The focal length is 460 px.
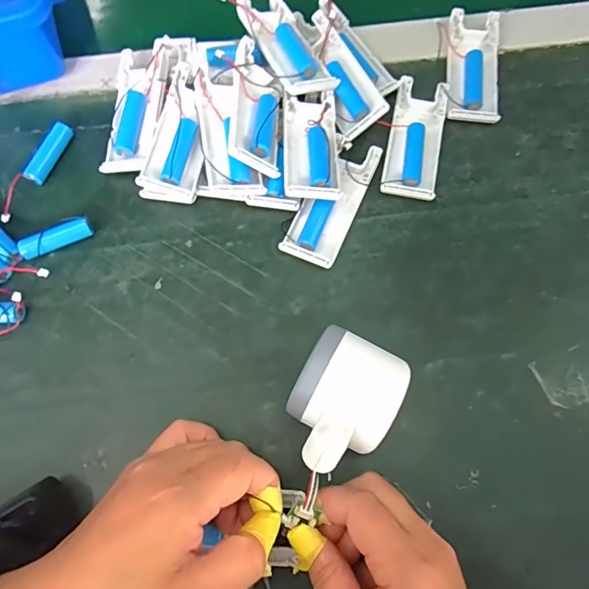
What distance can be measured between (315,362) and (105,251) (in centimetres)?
18.2

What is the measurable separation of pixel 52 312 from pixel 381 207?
0.809 feet

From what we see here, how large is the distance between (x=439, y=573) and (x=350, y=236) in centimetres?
21.3

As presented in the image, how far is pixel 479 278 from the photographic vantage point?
32.4cm

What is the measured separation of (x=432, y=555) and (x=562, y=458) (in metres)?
0.125

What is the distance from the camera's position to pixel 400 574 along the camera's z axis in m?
0.208

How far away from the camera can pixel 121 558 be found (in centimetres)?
19.3

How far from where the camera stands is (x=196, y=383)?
0.302 metres

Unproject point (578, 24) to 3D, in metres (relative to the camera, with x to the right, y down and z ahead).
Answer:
(0.240, -0.228, 0.387)

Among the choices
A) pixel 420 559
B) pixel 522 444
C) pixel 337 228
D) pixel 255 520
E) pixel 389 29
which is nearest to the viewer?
pixel 420 559

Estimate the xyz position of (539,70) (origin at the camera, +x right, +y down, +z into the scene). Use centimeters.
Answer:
(20.2, -18.5, 37.9)

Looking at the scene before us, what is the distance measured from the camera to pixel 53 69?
36.4 centimetres

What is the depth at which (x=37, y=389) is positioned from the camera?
29.8 cm

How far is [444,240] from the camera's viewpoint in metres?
0.334

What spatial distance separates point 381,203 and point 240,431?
0.631 ft

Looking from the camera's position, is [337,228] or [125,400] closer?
[125,400]

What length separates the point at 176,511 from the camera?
204 mm

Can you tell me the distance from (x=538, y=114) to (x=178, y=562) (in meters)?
0.395

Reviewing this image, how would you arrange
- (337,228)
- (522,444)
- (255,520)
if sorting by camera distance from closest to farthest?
(255,520)
(522,444)
(337,228)

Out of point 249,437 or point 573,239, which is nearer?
point 249,437

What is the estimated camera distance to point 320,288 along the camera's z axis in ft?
1.056

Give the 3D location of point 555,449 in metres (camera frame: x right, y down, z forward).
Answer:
(0.163, 0.097, 0.286)

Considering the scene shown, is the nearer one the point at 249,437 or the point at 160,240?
the point at 249,437
